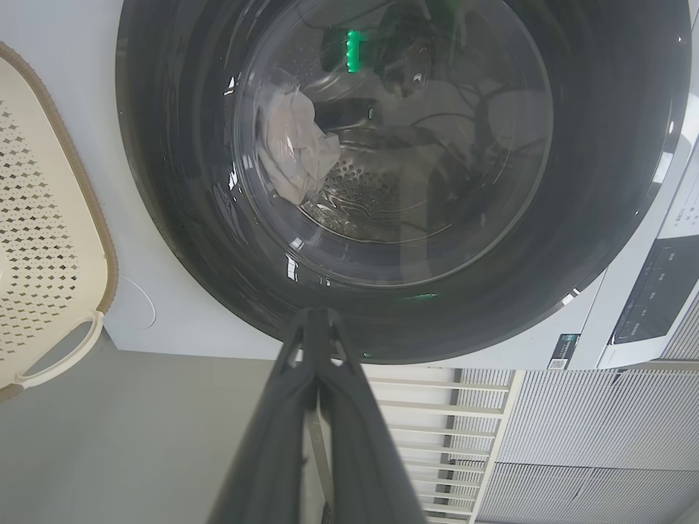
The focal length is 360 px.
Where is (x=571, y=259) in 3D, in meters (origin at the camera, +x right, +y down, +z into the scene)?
(0.194, -0.002, 0.322)

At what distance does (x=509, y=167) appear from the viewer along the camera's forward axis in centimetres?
31.8

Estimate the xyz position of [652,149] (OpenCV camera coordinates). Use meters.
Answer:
(0.216, -0.080, 0.258)

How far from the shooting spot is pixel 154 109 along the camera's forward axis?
0.924 feet

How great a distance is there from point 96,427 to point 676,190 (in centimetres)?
75.3

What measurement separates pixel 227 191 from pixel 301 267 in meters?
0.111

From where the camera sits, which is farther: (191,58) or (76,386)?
(76,386)

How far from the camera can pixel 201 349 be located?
49.6cm

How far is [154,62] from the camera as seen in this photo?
263 millimetres

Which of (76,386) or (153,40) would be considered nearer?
(153,40)

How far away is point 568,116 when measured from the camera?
279mm

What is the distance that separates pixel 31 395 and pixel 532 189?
1.961 feet

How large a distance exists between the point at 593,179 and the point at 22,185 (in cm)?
53.7

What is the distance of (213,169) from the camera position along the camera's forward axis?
1.043 feet

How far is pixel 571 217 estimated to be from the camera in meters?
0.310

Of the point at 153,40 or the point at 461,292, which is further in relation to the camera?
the point at 461,292

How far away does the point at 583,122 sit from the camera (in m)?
0.275
